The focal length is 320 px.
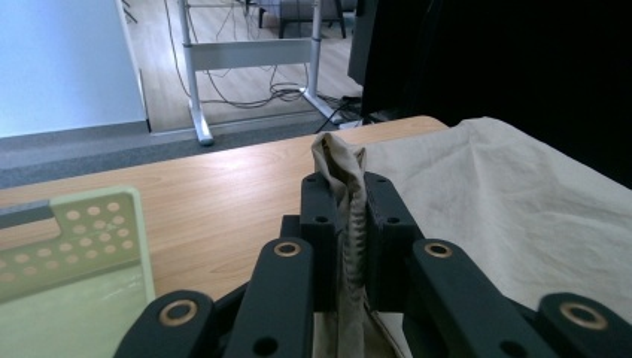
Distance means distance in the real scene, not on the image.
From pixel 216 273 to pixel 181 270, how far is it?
35 millimetres

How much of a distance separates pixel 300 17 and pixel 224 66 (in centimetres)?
159.7

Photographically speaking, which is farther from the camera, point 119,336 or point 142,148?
point 142,148

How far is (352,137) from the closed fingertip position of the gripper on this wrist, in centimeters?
44.9

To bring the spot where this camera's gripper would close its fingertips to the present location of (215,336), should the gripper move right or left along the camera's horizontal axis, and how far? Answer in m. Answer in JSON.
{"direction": "left", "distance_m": 0.027}

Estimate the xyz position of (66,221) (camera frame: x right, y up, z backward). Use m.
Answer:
(-0.209, -0.035, -0.268)

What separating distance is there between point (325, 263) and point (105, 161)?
171.1 cm

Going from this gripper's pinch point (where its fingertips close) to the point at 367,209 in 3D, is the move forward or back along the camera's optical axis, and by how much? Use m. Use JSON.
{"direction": "back", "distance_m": 0.026}

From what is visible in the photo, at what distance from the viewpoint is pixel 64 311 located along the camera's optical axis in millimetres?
271

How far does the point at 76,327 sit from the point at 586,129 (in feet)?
4.266

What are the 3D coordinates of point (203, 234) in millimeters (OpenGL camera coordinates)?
(-123, -61, -353)

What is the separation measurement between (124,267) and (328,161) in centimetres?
29.4

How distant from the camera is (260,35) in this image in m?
3.205

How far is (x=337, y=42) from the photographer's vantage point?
3410 millimetres

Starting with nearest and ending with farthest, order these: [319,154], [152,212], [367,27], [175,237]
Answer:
[319,154] → [175,237] → [152,212] → [367,27]

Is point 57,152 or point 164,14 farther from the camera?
point 164,14

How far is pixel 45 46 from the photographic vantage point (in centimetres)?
129.6

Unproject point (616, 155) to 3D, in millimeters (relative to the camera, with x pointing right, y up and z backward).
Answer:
(879, 68, -940)

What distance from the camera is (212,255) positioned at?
332 mm

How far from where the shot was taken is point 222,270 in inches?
12.55

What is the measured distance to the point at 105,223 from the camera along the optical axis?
284 mm

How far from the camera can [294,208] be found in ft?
1.309

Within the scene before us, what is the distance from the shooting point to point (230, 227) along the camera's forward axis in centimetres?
36.5

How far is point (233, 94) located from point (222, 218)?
193.1cm

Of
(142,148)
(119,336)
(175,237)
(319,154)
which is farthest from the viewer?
(142,148)

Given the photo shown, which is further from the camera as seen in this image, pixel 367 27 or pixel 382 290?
pixel 367 27

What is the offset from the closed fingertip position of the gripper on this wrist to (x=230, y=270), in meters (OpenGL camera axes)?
(-0.094, -0.083, -0.206)
